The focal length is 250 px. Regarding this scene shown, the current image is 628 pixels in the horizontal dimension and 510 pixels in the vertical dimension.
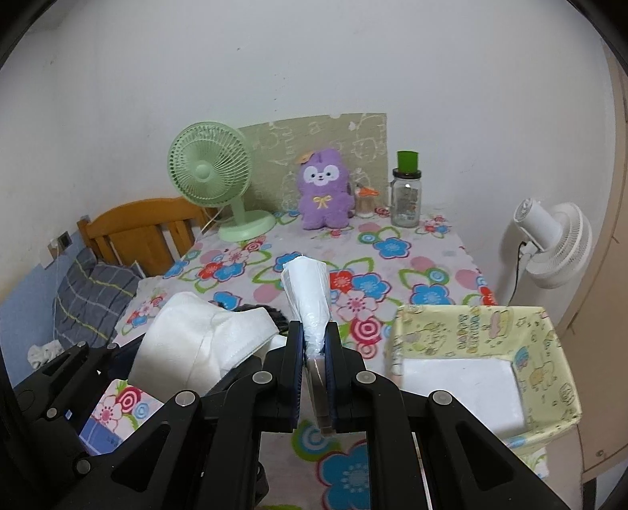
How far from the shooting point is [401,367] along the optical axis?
7.08 inches

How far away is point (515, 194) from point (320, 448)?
2.840 ft

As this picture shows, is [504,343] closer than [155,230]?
Yes

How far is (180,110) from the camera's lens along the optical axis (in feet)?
2.018

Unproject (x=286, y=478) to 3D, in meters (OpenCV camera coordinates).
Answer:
(-0.027, 0.226, 0.173)

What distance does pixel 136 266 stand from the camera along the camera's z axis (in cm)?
91.8

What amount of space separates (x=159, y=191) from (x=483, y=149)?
43.41 inches

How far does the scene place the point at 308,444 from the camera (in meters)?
0.207

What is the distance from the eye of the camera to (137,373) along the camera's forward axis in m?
0.094

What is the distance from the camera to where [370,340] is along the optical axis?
1.055 ft

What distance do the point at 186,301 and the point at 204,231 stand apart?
0.682 metres

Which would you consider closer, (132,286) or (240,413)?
(240,413)

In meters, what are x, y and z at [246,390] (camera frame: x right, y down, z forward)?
(-0.022, 0.043, 0.069)

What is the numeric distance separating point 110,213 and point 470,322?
127.0 cm

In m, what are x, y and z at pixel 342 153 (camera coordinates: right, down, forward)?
(0.081, -0.287, 0.650)

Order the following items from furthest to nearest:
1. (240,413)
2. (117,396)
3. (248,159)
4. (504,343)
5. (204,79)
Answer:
(204,79), (248,159), (117,396), (504,343), (240,413)

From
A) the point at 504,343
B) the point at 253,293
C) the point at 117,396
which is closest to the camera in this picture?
the point at 504,343

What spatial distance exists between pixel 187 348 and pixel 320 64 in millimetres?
698

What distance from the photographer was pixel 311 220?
0.616 m

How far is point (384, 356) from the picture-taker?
29.6cm

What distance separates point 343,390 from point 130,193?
1105 mm

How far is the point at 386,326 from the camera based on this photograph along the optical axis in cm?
33.8

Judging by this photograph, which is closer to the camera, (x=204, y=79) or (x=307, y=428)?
(x=307, y=428)
